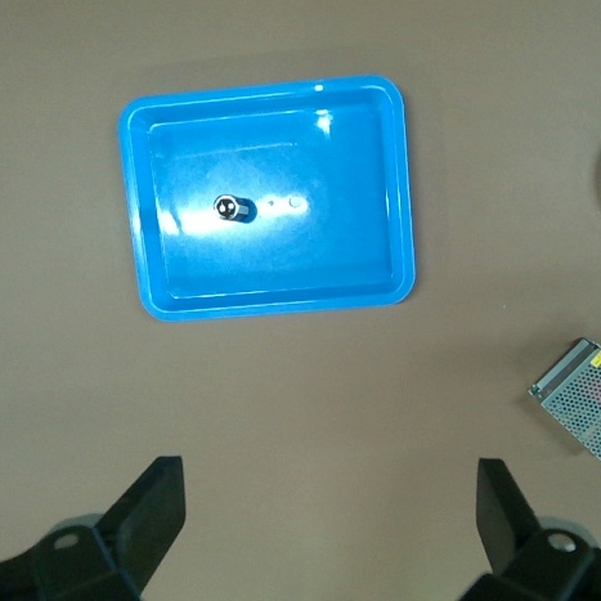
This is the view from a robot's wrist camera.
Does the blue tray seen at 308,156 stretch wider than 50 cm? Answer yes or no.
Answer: No.
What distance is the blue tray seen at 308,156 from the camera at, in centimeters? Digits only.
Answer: 60.7
